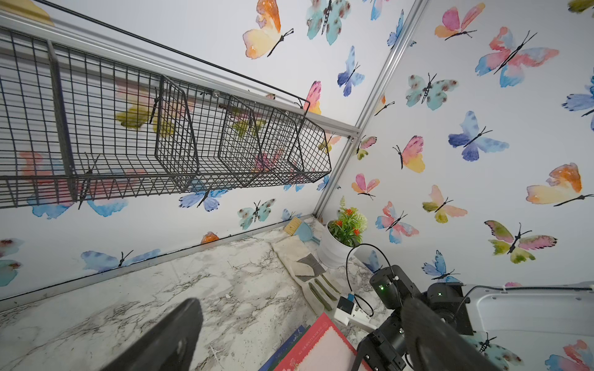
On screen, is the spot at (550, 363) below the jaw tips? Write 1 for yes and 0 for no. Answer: 1.
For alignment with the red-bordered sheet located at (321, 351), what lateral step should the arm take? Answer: From here, 4 centimeters to the right.
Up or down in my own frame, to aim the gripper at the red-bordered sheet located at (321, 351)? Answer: You'd move down.
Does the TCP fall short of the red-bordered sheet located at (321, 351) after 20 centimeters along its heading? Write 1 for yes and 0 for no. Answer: 0
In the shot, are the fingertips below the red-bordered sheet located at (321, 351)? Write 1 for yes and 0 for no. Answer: 0.
